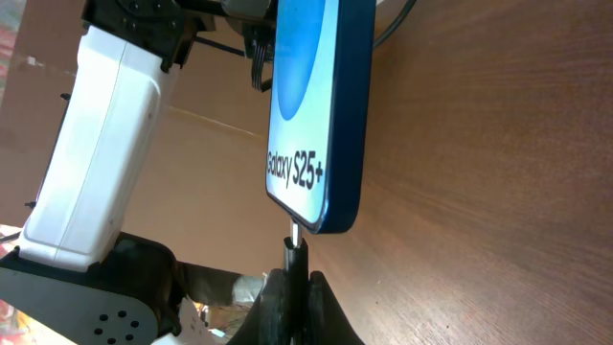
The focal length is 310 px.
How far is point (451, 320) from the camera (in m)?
0.33
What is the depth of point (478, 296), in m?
0.31
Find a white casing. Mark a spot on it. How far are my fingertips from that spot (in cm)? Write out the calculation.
Where the fingertips would meet: pixel (303, 285), depth ≈ 9.5 cm
White casing: pixel (122, 89), depth ≈ 21.2 cm
Forward = object depth - fingertip depth = 21.2 - 9.5 = 11.7 cm
Right of the fingertips ≈ -12.5 cm
Down from the fingertips ≈ -9.1 cm
Straight-line distance = √(forward² + right² + down²) = √(11.7² + (-12.5)² + (-9.1)²) = 19.4 cm
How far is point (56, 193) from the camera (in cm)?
21.9
